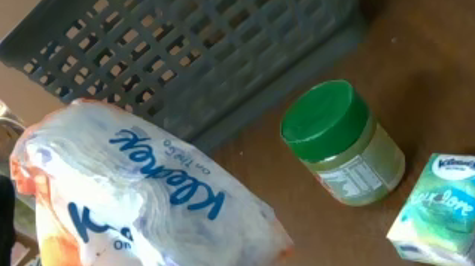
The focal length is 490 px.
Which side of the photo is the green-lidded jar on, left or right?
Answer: Right.
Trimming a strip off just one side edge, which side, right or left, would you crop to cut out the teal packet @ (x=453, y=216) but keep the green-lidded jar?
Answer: Right.
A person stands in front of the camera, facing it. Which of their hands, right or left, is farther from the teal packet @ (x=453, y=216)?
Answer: Right.
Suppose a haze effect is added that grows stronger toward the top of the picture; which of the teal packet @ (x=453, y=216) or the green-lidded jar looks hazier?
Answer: The green-lidded jar.
